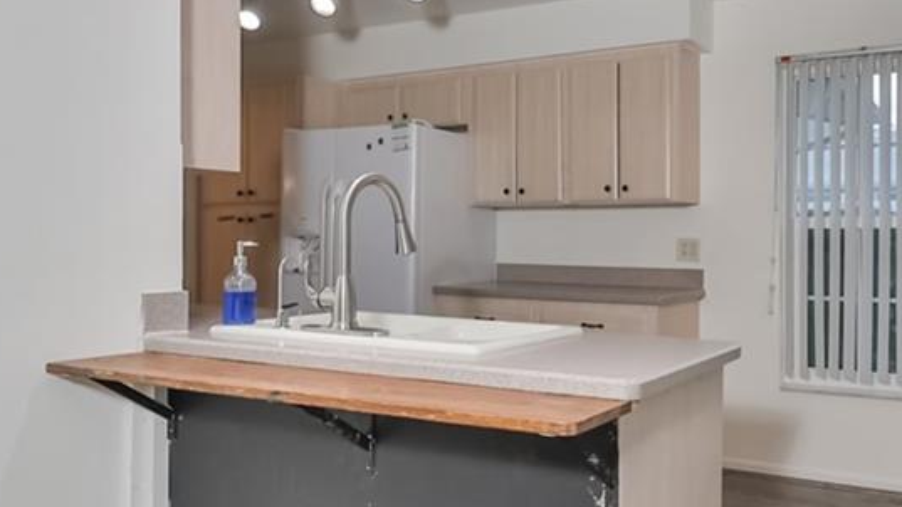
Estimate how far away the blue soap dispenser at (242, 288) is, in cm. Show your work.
Opposite edges: (240, 239), (239, 326)
Real span ≈ 25.0 cm
Span in the image = √((240 − 239)² + (326 − 239)²) = 87 px
Focal length ≈ 900 px
Depth = focal length × real span ÷ span in the image = 900 × 25.0 ÷ 87 = 258.6 cm
